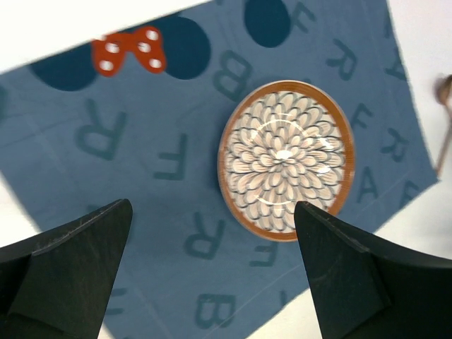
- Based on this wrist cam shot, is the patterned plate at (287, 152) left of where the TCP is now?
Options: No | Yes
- No
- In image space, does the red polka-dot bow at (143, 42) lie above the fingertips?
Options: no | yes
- yes
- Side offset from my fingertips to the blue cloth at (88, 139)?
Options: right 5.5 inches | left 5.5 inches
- left 5.5 inches
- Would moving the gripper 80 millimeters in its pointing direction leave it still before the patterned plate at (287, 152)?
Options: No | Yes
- Yes
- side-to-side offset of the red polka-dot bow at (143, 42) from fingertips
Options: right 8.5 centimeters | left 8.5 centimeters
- left 8.5 centimeters
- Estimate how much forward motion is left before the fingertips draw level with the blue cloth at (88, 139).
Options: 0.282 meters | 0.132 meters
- 0.132 meters
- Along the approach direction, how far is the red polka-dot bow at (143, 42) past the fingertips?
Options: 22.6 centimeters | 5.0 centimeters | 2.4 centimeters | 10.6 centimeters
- 22.6 centimeters
